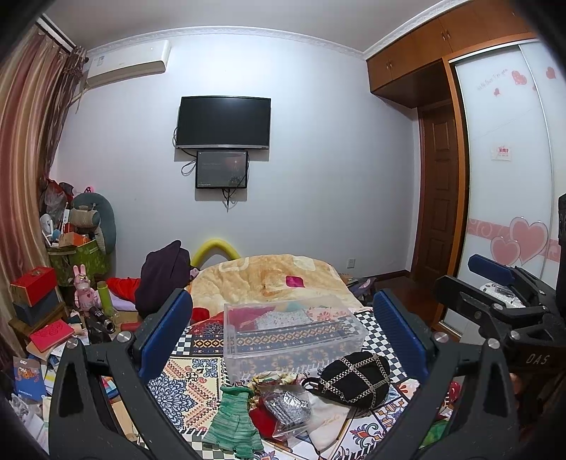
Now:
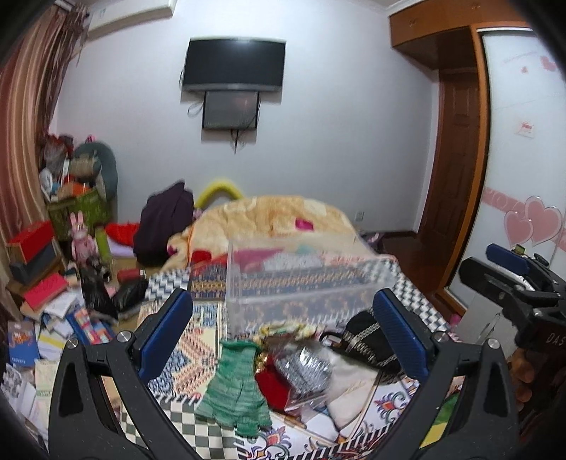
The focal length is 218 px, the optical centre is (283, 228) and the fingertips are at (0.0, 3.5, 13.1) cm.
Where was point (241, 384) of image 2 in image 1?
[238, 418]
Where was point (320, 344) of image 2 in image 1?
[303, 388]
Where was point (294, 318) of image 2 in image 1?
[282, 368]
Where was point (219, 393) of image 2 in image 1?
[221, 425]
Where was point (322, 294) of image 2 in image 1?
[306, 348]
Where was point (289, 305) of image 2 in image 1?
[277, 358]
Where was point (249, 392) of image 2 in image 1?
[244, 424]
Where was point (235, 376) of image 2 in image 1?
[233, 413]
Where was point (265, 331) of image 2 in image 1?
[255, 379]
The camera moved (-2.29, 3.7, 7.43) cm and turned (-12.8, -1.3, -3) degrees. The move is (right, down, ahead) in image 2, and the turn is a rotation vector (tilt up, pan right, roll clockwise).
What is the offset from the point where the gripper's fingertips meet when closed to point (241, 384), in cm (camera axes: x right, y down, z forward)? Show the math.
Same point in image 1: (238, 418)
Lens distortion: too large to triangulate
Depth ≈ 18.3 cm
Right of the camera ≈ -4.4 cm
Down from the camera ≈ 16.4 cm
Offset = (right, down, depth) − fingertips = (-4.4, 16.4, 18.3) − (0.0, 3.5, 13.1) = (-4.4, 12.9, 5.2) cm
Between the fingers? no
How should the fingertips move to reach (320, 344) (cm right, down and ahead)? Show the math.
Same point in image 1: (303, 388)
Lens distortion: too large to triangulate
Depth ≈ 25.0 cm
Right of the camera ≈ 4.8 cm
Down from the camera ≈ 14.9 cm
Offset = (right, down, depth) − fingertips = (4.8, 14.9, 25.0) − (0.0, 3.5, 13.1) = (4.8, 11.4, 11.9) cm
Between the fingers? no
